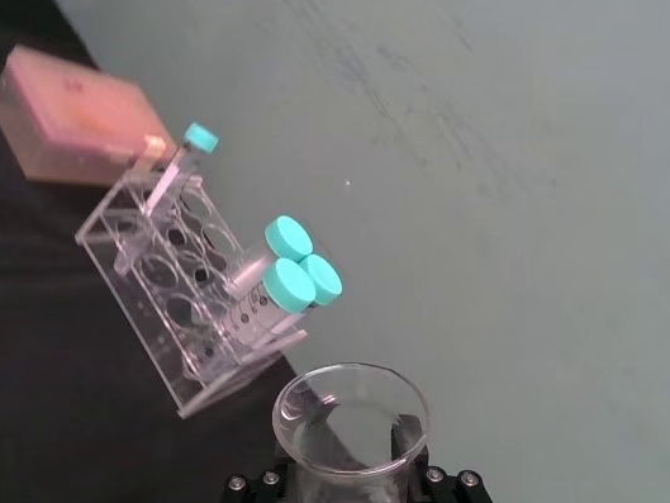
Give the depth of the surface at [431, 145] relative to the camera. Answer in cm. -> Around 66.3 centimetres.
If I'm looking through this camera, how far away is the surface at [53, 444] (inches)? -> Around 10.6 inches.
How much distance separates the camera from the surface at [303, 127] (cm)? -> Around 74.3 centimetres.
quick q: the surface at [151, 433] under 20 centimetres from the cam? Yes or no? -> No.
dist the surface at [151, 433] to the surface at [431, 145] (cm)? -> Around 49.8 centimetres.
